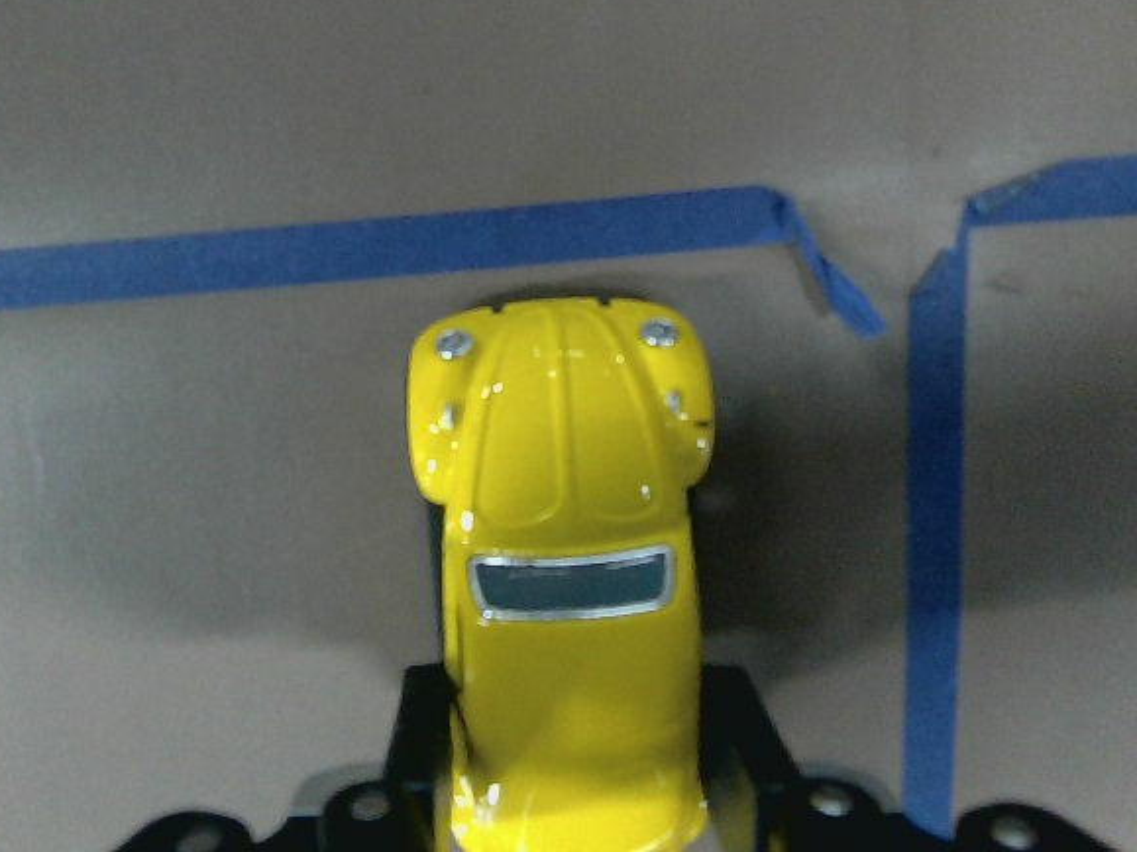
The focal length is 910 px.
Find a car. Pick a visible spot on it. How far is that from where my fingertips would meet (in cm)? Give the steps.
Where the fingertips would meet: at (583, 711), depth ≈ 16.0 cm
Car: at (560, 497), depth ≈ 13.3 cm
Ahead = object depth - fingertip depth = 13.3 - 16.0 = -2.7 cm
Right of the fingertips ≈ -0.5 cm
Down from the fingertips ≈ -4.1 cm
Distance = sqrt(ahead^2 + right^2 + down^2) = sqrt((-2.7)^2 + (-0.5)^2 + (-4.1)^2) = 4.9 cm
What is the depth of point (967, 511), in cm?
16.7
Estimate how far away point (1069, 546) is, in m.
0.169
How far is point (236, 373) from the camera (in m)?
0.160
